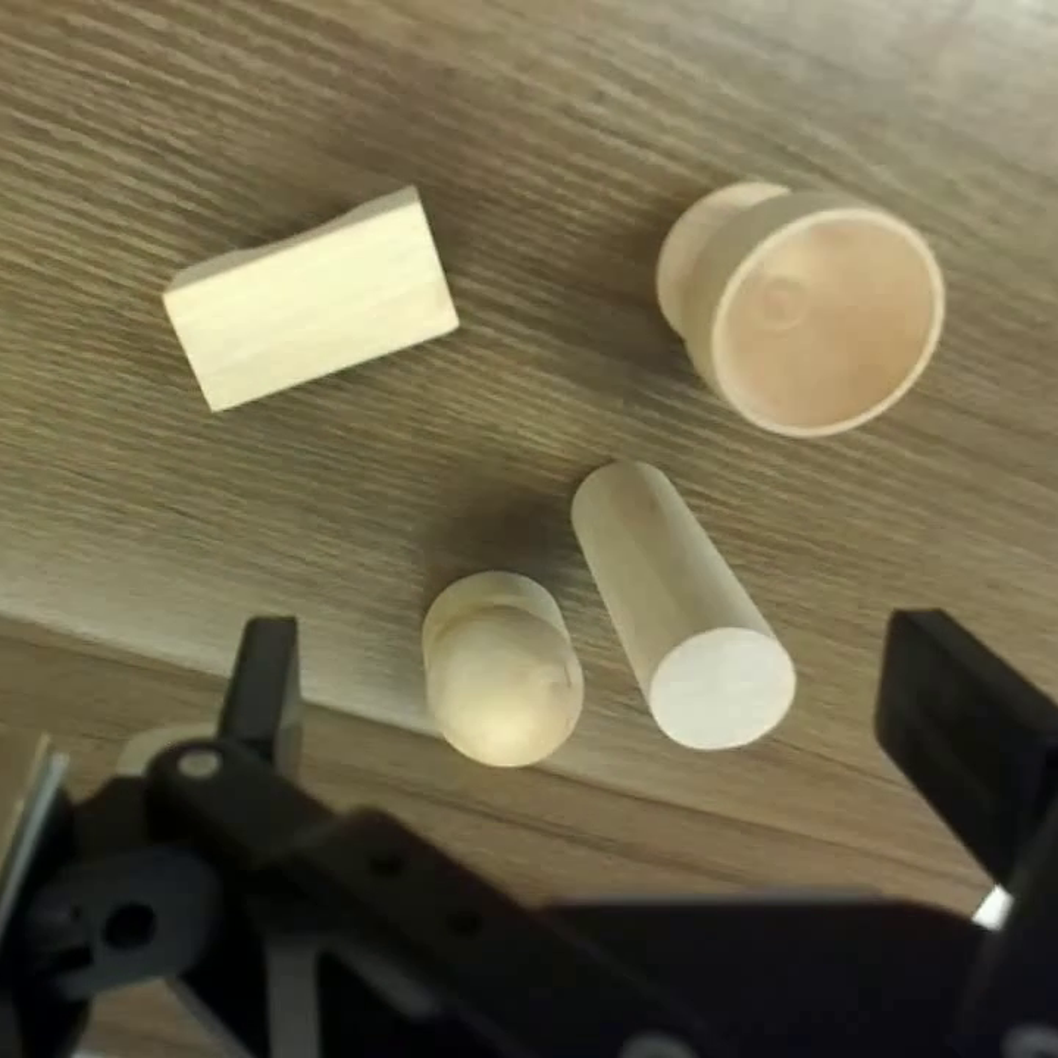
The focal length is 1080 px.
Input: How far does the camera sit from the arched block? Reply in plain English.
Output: The range from the camera to the arched block is 9.7 inches.
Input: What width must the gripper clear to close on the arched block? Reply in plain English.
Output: The width across the arched block works out to 1.3 inches.
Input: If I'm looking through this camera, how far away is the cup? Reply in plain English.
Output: Along the camera's viewing axis, the cup is 9.4 inches out.
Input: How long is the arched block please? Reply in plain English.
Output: The maximum extent of the arched block is roughly 2.5 inches.
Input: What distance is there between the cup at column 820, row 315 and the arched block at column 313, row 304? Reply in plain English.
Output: The arched block lies at a distance from the cup of about 4.5 inches.
